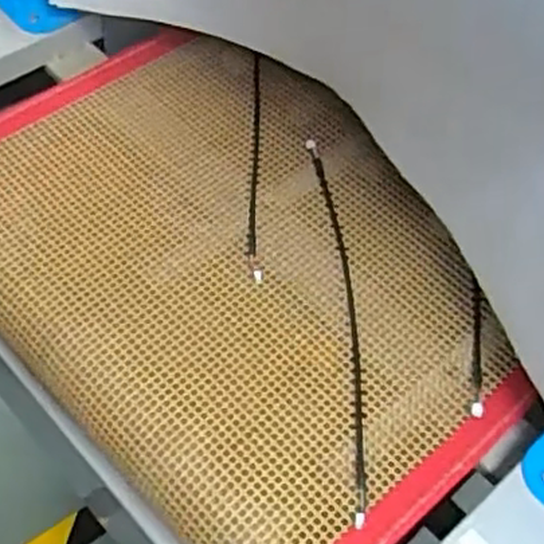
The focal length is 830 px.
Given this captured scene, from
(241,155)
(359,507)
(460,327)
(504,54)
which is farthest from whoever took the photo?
(241,155)

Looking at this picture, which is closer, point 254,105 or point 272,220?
point 272,220

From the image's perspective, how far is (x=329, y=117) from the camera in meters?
0.595

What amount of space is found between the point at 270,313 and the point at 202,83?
216mm

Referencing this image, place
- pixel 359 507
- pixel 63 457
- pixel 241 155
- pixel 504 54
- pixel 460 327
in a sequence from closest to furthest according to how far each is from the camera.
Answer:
1. pixel 504 54
2. pixel 359 507
3. pixel 460 327
4. pixel 241 155
5. pixel 63 457

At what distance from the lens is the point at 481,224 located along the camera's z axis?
466 millimetres

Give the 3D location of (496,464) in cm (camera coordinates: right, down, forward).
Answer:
(12.7, 10.9, 47.7)

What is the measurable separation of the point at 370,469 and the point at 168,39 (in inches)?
14.65

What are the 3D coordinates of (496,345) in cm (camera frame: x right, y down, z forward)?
(13.8, 4.5, 51.6)

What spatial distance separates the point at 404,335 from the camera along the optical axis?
0.514 metres

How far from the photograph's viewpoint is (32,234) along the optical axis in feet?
1.772

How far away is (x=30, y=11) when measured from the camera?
2.078 feet

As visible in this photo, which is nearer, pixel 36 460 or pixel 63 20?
pixel 63 20

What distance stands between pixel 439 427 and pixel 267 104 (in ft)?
0.874

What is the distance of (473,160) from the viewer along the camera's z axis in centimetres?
45.1

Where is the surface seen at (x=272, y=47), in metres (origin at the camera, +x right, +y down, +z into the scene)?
(0.000, -0.154, 0.570)

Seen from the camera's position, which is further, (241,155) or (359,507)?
(241,155)

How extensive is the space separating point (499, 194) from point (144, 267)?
22.4 cm

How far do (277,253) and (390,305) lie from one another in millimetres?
79

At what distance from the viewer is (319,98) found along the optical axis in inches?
23.25

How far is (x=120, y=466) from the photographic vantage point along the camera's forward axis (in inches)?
18.47

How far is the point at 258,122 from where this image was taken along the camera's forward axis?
1.989ft

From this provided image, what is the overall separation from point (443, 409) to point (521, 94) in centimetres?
18.5
